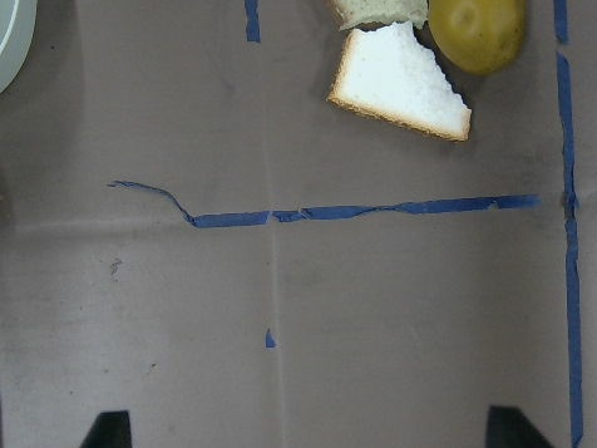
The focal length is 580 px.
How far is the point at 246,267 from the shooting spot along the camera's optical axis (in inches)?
17.74

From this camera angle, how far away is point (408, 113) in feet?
1.437

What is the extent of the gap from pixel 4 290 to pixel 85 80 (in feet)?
0.568

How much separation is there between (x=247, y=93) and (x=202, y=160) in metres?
0.061

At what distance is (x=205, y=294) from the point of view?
17.70 inches

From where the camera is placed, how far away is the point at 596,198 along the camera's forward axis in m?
0.466

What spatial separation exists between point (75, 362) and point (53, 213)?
116 mm

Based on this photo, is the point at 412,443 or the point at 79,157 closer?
the point at 79,157

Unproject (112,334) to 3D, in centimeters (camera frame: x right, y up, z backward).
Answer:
(-14.4, -8.6, -44.7)

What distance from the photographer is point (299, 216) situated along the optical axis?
45.1 cm

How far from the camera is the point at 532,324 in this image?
1.540ft

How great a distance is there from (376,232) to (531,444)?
331 mm

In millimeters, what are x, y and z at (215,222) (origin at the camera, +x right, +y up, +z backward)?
(-64, 1, -447)

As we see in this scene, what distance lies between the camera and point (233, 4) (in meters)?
0.437

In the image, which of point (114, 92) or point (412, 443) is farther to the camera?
point (412, 443)

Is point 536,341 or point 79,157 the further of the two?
point 536,341

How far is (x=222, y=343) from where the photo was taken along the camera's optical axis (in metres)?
0.453

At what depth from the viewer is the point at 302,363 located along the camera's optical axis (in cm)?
45.8

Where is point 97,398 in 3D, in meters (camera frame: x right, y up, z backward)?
(-0.157, -0.136, -0.449)

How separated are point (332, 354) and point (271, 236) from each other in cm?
10.4

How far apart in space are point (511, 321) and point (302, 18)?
285 mm
